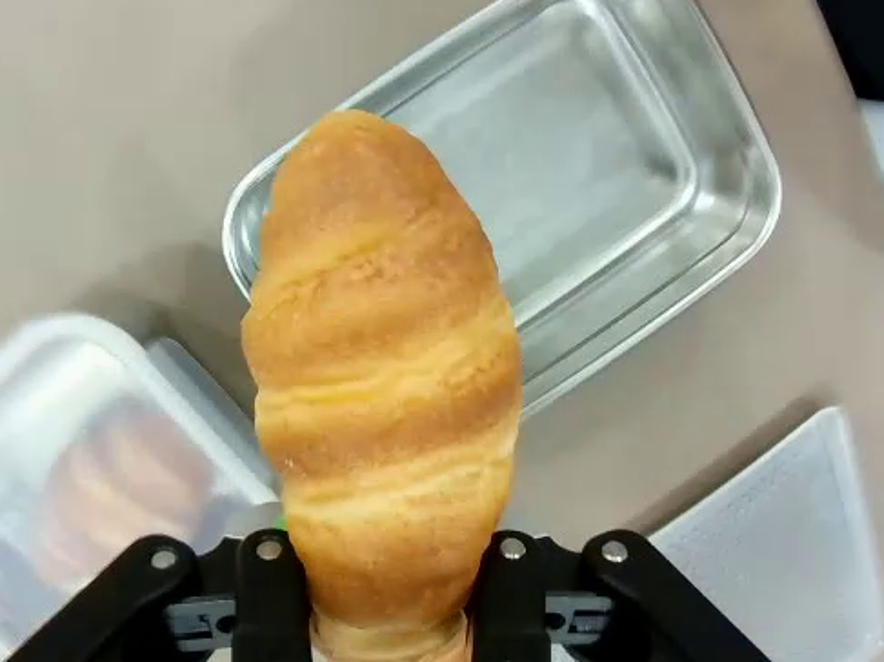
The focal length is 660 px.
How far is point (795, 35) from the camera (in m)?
0.250
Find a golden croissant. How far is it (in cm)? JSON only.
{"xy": [379, 379], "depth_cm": 9.8}
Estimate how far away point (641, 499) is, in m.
0.313
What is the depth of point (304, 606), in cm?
9.0
